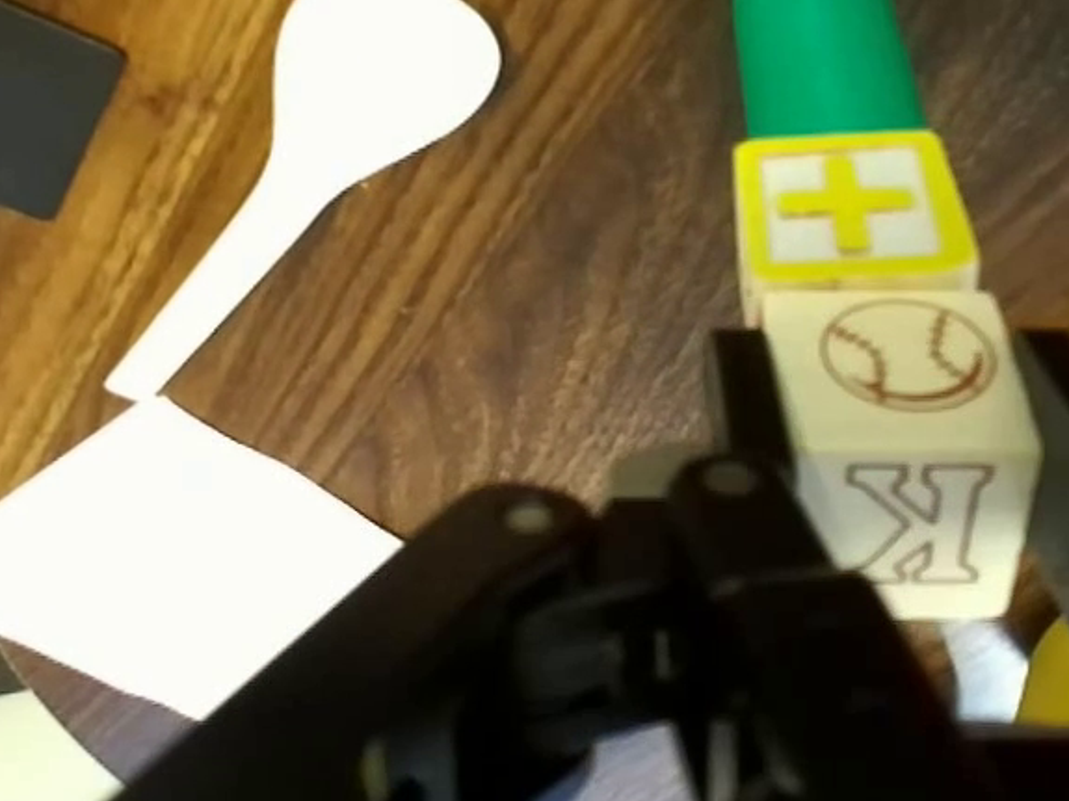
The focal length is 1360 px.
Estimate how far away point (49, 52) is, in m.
0.25
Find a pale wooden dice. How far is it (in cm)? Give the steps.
Position in the image: (913, 432)
Edge pixels: (881, 292), (950, 617)
Size in the image = √((950 − 881)² + (617 − 292)²) = 332 px
True size ≈ 4.0 cm
Depth = focal length × true size ÷ size in the image = 1360 × 4.0 ÷ 332 = 16.4 cm
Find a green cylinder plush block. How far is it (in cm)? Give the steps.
Position in the image: (822, 60)
Edge pixels: (736, 45), (897, 25)
Size in the image = √((897 − 736)² + (45 − 25)²) = 162 px
True size ≈ 2.7 cm
Depth = focal length × true size ÷ size in the image = 1360 × 2.7 ÷ 162 = 22.7 cm
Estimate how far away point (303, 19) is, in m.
0.24
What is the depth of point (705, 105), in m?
0.27
